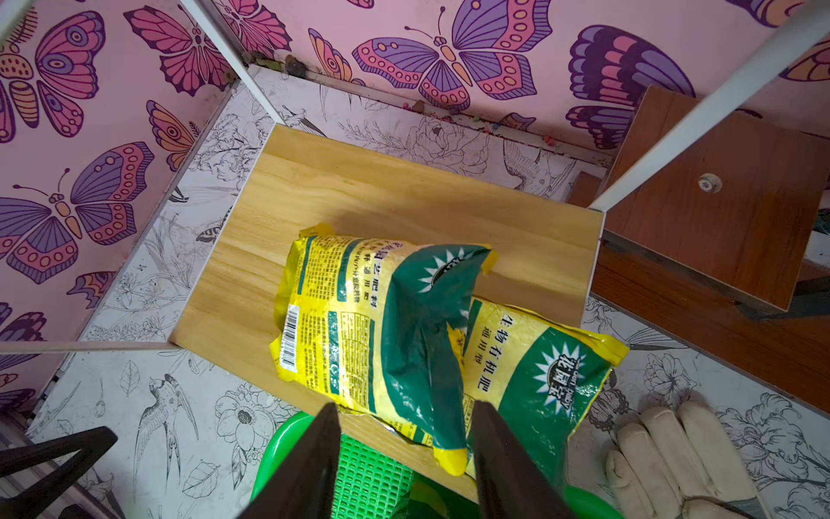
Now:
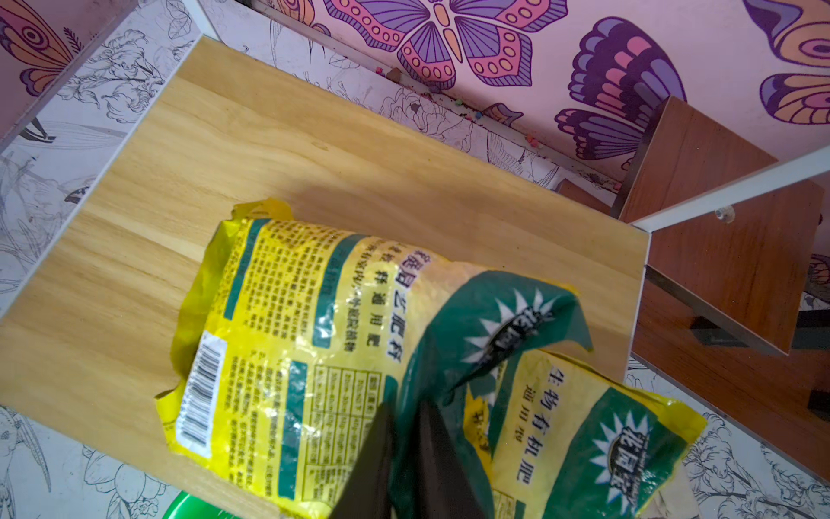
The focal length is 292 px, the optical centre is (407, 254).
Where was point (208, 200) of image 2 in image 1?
[284, 227]
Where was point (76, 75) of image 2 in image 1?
[198, 153]
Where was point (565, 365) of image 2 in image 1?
[514, 312]
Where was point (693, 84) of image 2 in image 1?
[689, 65]
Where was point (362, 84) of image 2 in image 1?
[391, 120]
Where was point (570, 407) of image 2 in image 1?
[517, 340]
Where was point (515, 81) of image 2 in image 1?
[521, 93]
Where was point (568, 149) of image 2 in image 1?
[586, 142]
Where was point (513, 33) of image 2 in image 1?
[510, 55]
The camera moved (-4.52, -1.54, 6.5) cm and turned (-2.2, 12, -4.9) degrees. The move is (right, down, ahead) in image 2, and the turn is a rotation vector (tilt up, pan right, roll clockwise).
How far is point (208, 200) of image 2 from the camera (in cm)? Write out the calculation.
Same point in image 1: (284, 227)
Lens distortion: small
Corrected for the turn = (284, 227) rotated by (2.2, -12, 4.9) degrees = (207, 197)
Shift in y = 197 - 200 = -3 px, too small to triangulate
Depth by eye ≈ 15.3 cm
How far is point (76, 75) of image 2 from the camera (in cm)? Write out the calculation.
Same point in image 1: (198, 153)
Lens distortion: small, but non-square pixels can throw off triangulation
Depth by eye ≈ 38.7 cm
